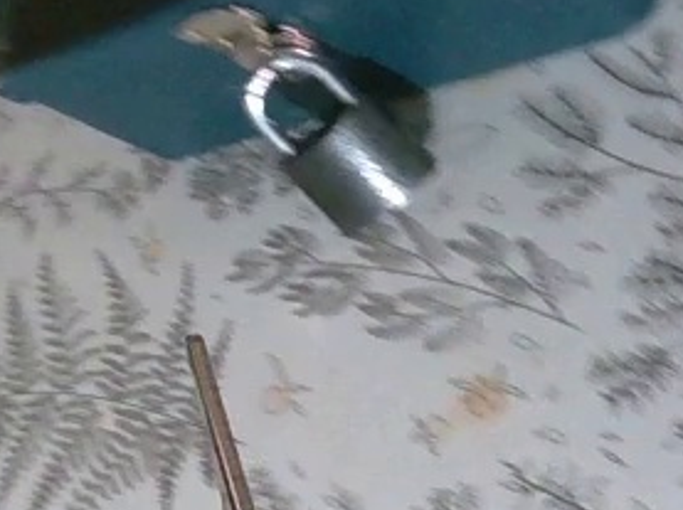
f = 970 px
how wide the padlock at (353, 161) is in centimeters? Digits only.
2.8

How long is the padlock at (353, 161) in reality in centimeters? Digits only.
5.1

